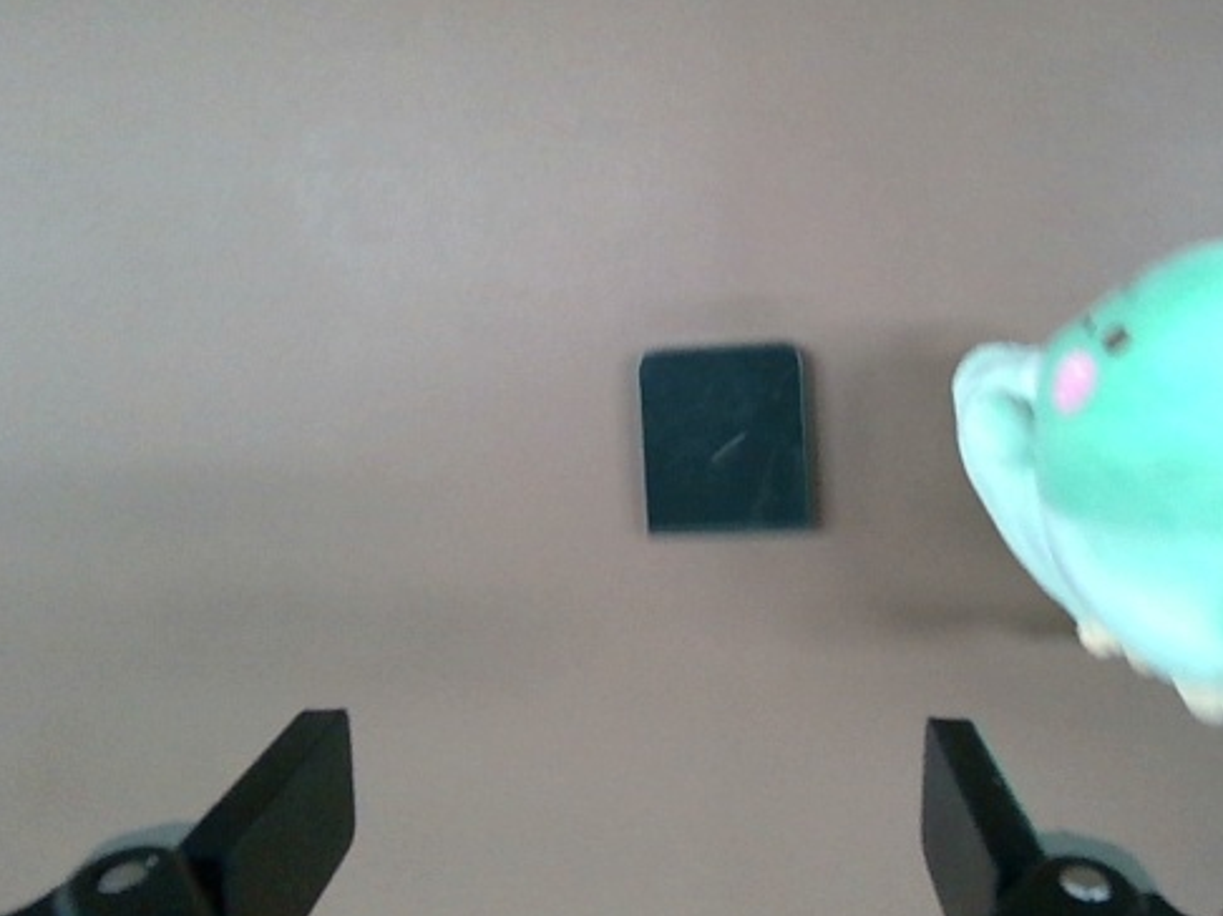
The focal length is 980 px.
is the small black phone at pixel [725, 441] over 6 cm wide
Yes
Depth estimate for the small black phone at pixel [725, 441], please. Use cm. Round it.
~43 cm
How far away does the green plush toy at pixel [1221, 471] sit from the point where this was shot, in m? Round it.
~0.24 m
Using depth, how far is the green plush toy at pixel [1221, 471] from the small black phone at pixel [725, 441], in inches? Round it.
~9 in
